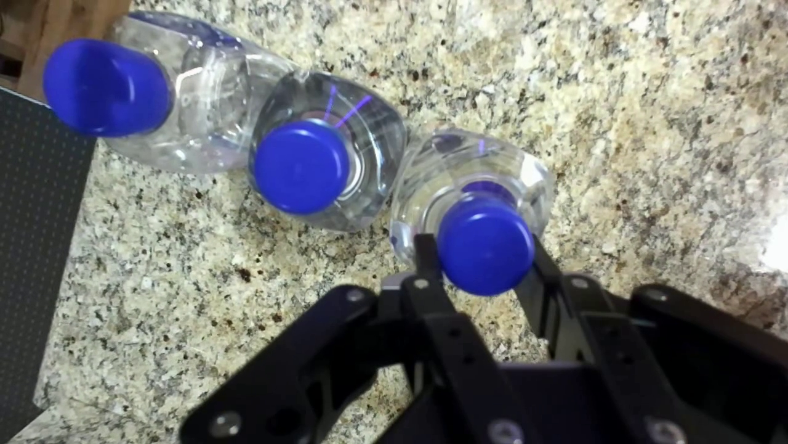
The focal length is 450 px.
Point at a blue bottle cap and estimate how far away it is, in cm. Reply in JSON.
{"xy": [485, 239], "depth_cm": 13.8}
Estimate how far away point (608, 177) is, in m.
0.322
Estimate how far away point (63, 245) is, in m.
1.076
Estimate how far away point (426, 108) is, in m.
0.313
